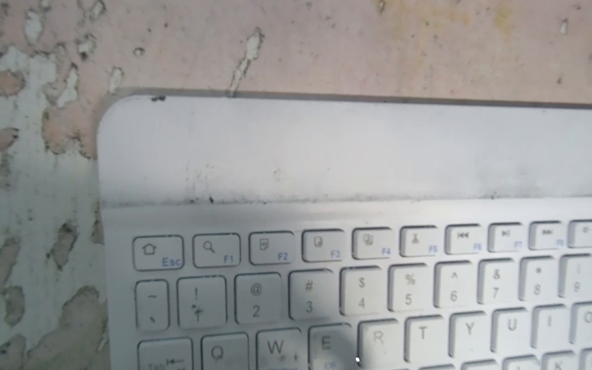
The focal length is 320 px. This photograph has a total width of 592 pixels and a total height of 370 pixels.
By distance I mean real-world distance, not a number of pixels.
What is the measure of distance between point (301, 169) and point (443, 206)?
0.050 m

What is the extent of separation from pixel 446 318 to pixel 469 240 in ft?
0.085

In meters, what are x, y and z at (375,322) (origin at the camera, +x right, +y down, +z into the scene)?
(0.025, 0.041, 0.102)

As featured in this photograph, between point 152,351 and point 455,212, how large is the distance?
0.105 m

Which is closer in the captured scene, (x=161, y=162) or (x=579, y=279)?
(x=161, y=162)

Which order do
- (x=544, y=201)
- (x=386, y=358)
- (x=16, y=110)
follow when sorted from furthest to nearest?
(x=544, y=201)
(x=386, y=358)
(x=16, y=110)

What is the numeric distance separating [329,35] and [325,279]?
70mm

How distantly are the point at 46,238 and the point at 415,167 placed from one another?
114mm

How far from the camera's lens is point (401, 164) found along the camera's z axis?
109 millimetres

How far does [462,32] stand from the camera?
0.377ft

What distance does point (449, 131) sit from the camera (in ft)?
0.374

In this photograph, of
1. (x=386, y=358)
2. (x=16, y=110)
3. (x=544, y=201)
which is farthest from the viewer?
(x=544, y=201)

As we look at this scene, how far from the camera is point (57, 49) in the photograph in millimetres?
81

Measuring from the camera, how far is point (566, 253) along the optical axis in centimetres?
12.5

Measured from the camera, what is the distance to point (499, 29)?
0.119 metres

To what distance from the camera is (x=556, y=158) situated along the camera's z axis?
12.6cm

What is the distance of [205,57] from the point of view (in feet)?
0.302

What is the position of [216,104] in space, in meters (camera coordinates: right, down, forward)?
(-0.024, -0.022, 0.093)

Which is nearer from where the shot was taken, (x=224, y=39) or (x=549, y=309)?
(x=224, y=39)

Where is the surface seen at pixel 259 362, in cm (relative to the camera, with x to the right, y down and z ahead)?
(-1.1, 5.0, 9.0)

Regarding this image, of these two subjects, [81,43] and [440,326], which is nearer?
[81,43]

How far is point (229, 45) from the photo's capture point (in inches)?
3.70

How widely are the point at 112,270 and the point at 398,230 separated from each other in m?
0.087
